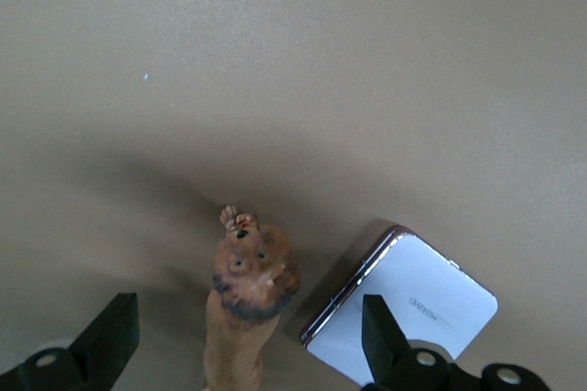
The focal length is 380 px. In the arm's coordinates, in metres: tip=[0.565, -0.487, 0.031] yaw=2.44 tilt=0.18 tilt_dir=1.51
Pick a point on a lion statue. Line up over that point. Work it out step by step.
Lion statue: at (245, 297)
Spot straight below the gripper: (251, 303)
Gap right in the image ≈ -0.003 m
Gap up in the image ≈ 0.016 m
Image right, in the arm's axes = (cos(yaw), sin(yaw)) = (cos(2.44), sin(2.44)) = (-0.764, 0.645)
Image up, in the arm's axes = (-sin(yaw), cos(yaw)) = (-0.645, -0.764)
Move = gap right × image right + gap up × image up = -0.003 × (-0.764, 0.645) + 0.016 × (-0.645, -0.764) = (-0.008, -0.014) m
Goal = tip + move = (0.565, -0.487) + (-0.008, -0.014) = (0.557, -0.501) m
Length of the move = √((-0.008)² + (-0.014)²) = 0.016 m
Lined up before moving (within 0.02 m)? 0.016 < 0.02, so yes
